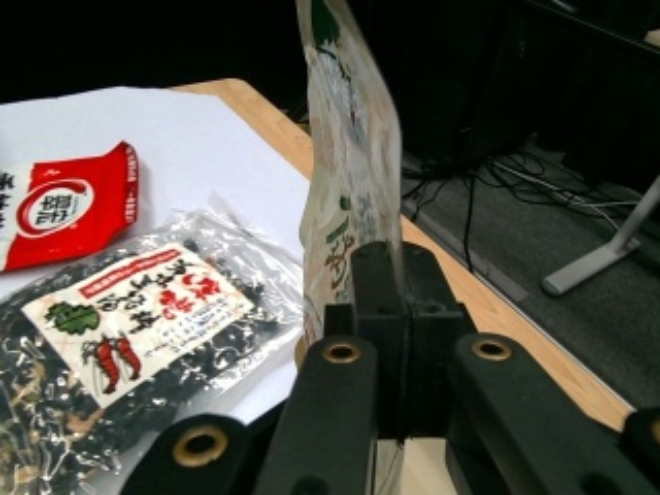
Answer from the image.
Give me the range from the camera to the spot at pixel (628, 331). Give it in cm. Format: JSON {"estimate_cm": 130.8}
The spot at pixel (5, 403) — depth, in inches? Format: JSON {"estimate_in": 10.6}
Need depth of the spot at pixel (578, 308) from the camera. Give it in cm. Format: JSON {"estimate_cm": 135.5}
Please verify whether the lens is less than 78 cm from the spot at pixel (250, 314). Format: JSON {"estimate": true}
